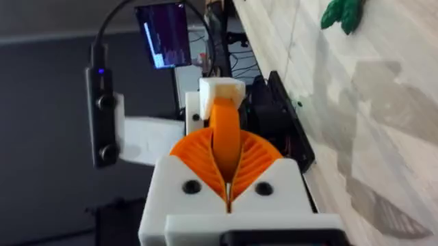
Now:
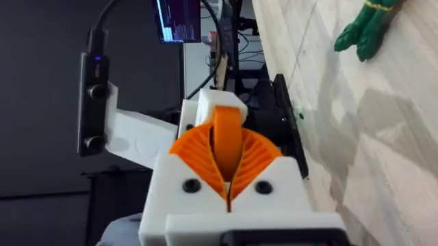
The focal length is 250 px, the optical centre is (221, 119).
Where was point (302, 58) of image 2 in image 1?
[292, 50]
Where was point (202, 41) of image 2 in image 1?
[193, 63]
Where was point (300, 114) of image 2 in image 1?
[299, 102]
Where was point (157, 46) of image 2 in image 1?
[151, 73]
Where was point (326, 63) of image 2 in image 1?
[316, 47]
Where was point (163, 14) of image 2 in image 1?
[153, 42]
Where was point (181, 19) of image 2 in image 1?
[170, 45]
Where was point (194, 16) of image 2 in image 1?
[183, 41]
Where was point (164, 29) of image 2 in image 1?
[155, 56]
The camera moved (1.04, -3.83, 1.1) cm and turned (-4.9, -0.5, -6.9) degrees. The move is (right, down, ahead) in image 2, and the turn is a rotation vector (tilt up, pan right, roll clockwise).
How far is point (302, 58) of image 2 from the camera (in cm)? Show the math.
In image 1: (292, 50)
Lens distortion: small
Without the rotation = (292, 50) rotated by (4.9, 0.5, 6.9) degrees = (306, 36)
Disparity in y = 36 - 58 = -22 px
Pixels from centre = 36 - 119 = -83 px
Depth = (focal length * move down - pixels from centre * move ahead) / disparity = (250 * (-3.83) - (-83) * 1.1) / (-22) = (-957.5 - (-91.3)) / (-22) = -866.2 / (-22) = 39.4 cm
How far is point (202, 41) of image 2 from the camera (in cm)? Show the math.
In image 1: (193, 63)
Lens distortion: small
Without the rotation = (193, 63) rotated by (4.9, 0.5, 6.9) degrees = (203, 37)
Disparity in y = 37 - 41 = -4 px, too small to triangulate
Estimated depth ~ 249.3 cm
